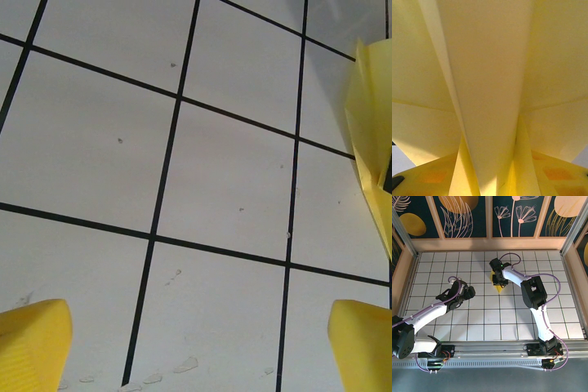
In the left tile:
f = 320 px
Need depth of point <349, 18> from the camera. Report lengths in mm.
Answer: It's about 312 millimeters away.
whats closer to the camera point <344, 36> or point <170, 226>
Answer: The nearer one is point <170, 226>.
Of point <102, 130> and point <38, 245>, which has the smaller depth?
Answer: Looks like point <38, 245>.
How far away from the viewer does point <175, 285> sit (mm)?
Answer: It's roughly 198 millimeters from the lens.
Point <251, 284> is how far from the camera (mm)?
Answer: Its depth is about 216 millimeters.
Say how far point <251, 284> is from point <175, 285>. Report lengths in mm.
Answer: Roughly 53 millimeters in a straight line.
How far is point <344, 36> to point <349, 18> (mm)?
Answer: 25 millimeters or so.
How far is point <102, 130> from point <170, 226> (mm)?
Answer: 74 millimeters
